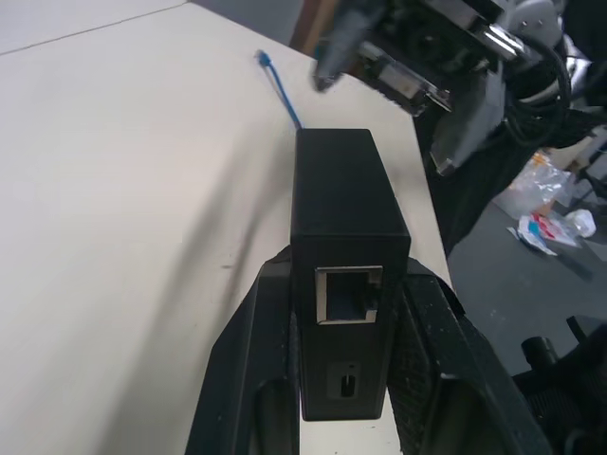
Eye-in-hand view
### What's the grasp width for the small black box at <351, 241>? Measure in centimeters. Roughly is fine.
2 centimeters

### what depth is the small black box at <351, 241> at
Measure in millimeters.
68 millimeters

